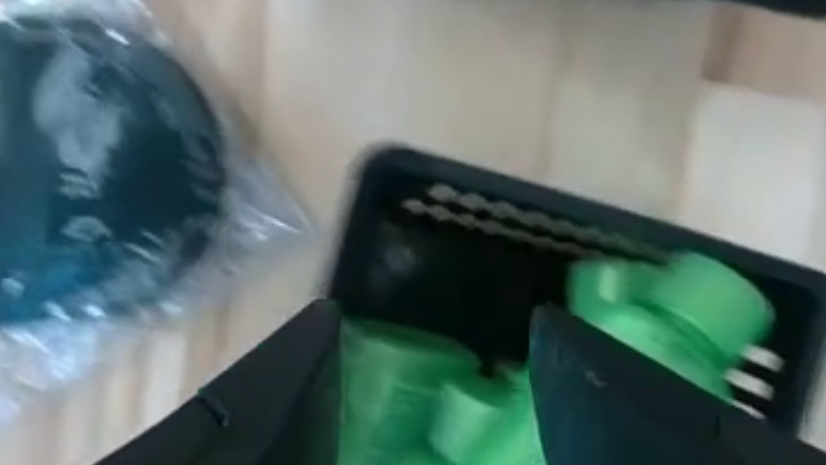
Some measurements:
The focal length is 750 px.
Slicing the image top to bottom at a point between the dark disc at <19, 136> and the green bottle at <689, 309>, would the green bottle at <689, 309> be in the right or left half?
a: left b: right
b
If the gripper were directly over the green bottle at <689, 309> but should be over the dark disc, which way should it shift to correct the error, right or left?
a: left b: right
a
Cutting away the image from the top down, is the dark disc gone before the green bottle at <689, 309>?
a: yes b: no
a
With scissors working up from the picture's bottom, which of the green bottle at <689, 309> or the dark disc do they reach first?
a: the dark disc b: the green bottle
b
